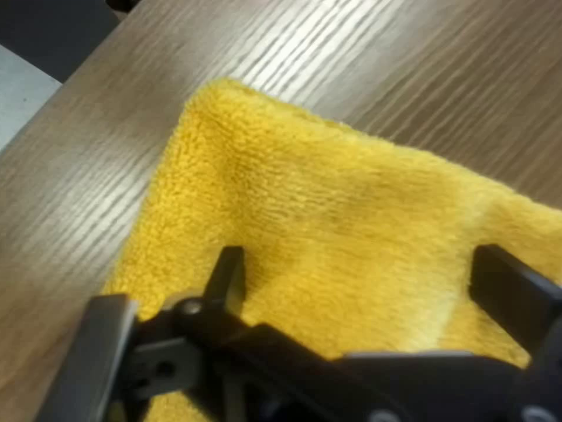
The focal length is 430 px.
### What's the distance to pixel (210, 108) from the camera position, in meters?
approx. 0.151 meters

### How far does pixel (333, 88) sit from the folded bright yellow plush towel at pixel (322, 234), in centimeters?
approx. 5.8 centimeters

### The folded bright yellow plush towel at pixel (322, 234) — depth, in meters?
approx. 0.153 meters

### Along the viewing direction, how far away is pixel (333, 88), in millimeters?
approx. 167 millimeters

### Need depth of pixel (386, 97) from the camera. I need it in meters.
approx. 0.167 meters

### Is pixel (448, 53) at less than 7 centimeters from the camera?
no

